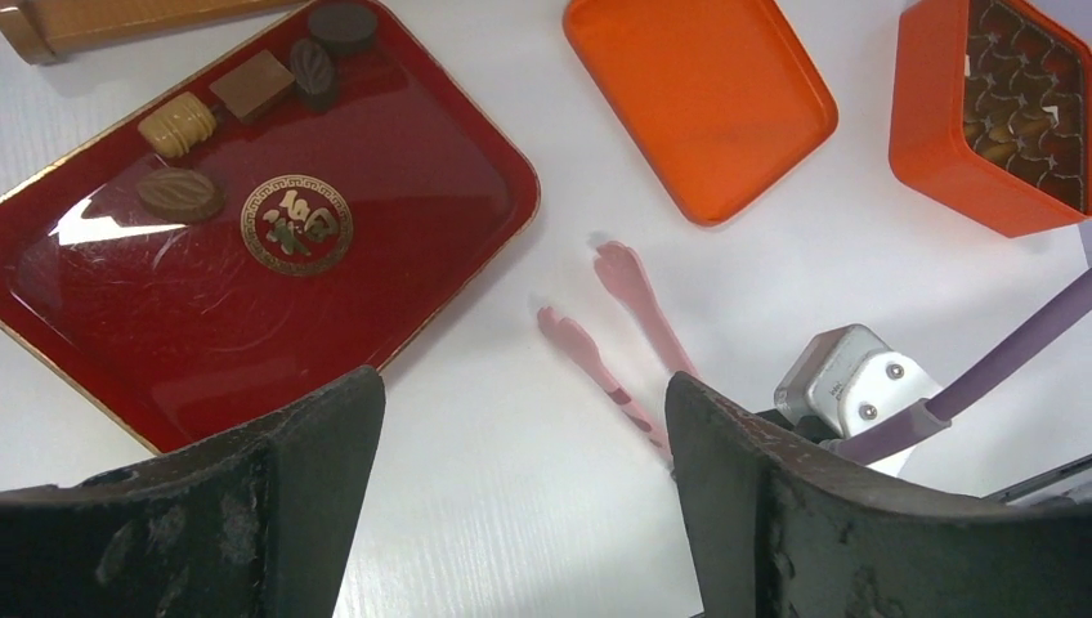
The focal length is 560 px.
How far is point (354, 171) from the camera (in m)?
0.311
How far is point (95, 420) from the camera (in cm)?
25.3
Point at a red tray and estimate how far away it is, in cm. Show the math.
Location: (195, 337)
Edges: (56, 368), (471, 103)
Size in pixels = √((471 - 56)² + (368 - 103)²) = 492 px
Actual size ≈ 24.1 cm
Depth = focal length · actual size / size in pixels = 560 · 24.1 / 492 = 27.4 cm
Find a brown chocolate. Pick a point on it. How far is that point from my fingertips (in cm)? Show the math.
Where the fingertips would meet: at (521, 377), depth ≈ 14.9 cm
Brown chocolate: at (251, 89), depth ≈ 28.4 cm
Ahead = object depth - fingertip depth = 28.4 - 14.9 = 13.5 cm
Right of the fingertips ≈ -14.5 cm
Down from the fingertips ≈ -13.2 cm
Total distance = √(ahead² + right² + down²) = √(13.5² + (-14.5)² + (-13.2)²) = 23.8 cm
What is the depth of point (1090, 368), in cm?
55.0
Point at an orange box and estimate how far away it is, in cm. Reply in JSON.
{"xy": [990, 115], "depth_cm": 47.3}
